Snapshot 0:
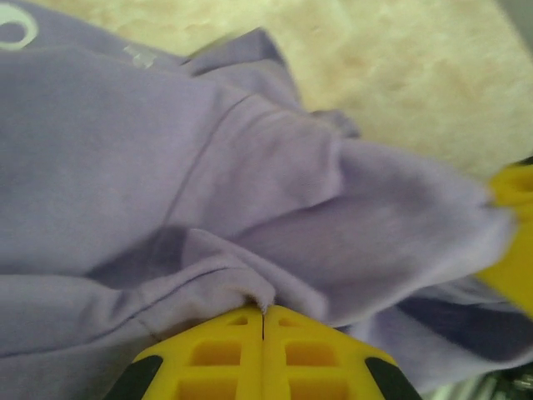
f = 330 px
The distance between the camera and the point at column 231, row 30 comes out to 20.8 cm.
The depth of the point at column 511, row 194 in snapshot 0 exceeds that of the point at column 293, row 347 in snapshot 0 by 3.0 cm.
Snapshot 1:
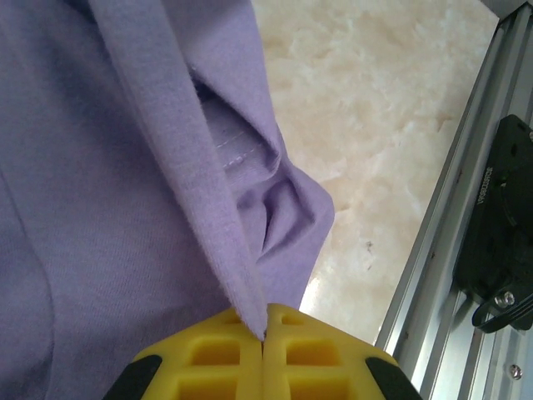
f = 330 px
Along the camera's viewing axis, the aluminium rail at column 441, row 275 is 24.0 cm out.
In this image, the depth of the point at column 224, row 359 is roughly 7.4 cm.
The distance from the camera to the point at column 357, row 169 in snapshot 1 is 24.1 cm.
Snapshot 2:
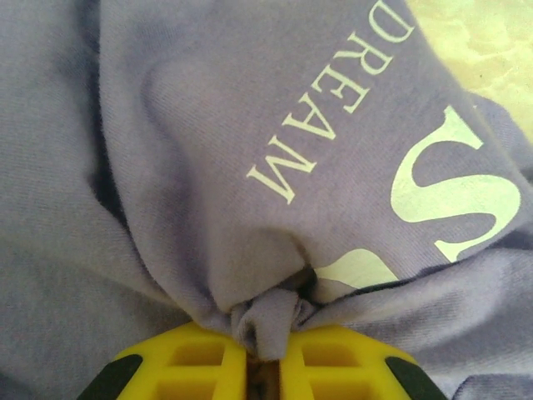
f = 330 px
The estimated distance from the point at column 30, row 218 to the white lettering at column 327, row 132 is 7.3 cm.
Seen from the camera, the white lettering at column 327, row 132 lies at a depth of 6.9 cm.
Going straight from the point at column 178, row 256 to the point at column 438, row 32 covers 13.9 cm.
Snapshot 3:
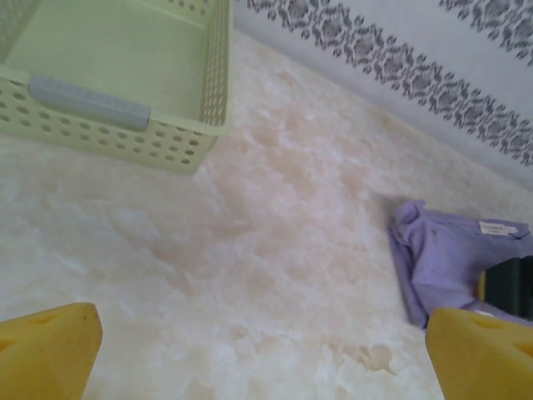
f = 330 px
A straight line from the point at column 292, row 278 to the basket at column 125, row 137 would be 20.2 cm long.
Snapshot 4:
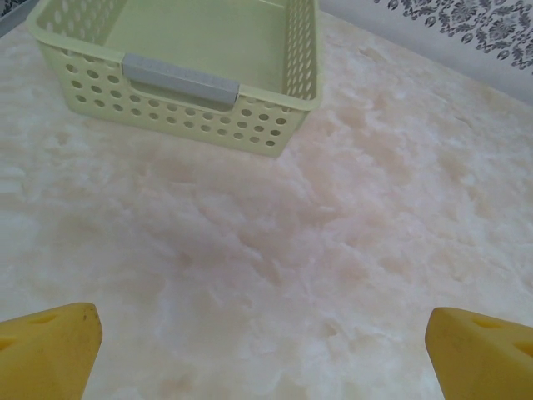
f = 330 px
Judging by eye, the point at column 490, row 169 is 39.9 cm from the camera.
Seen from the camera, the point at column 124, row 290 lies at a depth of 22.5 cm.
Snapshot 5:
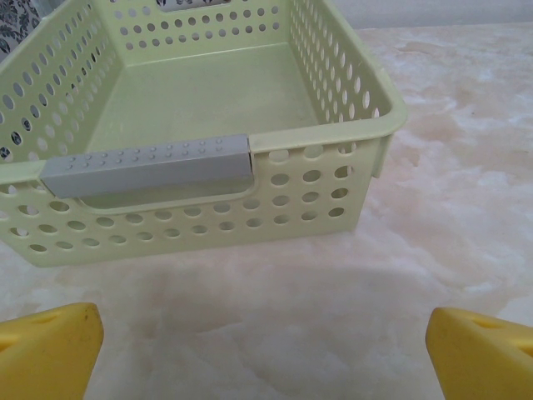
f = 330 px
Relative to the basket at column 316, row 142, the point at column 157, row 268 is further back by 6.5 cm.
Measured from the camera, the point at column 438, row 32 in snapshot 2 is 13.5 cm away.
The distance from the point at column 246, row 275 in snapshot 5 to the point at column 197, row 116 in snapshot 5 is 16.4 cm.
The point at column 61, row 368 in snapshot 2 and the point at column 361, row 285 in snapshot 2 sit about 8.1 cm from each other.
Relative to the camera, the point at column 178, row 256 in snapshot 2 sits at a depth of 7.6 cm.
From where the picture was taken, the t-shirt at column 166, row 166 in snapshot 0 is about 10.6 cm away.
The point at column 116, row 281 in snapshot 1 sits 13.1 cm from the camera.
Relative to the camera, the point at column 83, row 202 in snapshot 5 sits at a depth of 14.7 cm.
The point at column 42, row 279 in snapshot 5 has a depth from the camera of 19.0 cm.
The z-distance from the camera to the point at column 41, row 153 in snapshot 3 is 28.2 cm.
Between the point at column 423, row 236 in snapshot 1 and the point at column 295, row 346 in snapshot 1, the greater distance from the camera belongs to the point at column 423, row 236 in snapshot 1.
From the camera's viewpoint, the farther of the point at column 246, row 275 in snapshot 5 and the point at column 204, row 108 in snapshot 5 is the point at column 204, row 108 in snapshot 5.
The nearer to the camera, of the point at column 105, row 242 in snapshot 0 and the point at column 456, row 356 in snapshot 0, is the point at column 105, row 242 in snapshot 0.
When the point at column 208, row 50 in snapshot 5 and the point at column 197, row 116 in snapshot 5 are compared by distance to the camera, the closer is the point at column 197, row 116 in snapshot 5.
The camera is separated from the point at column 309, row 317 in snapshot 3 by 31.1 cm.
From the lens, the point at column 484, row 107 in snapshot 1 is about 32.0 cm away.
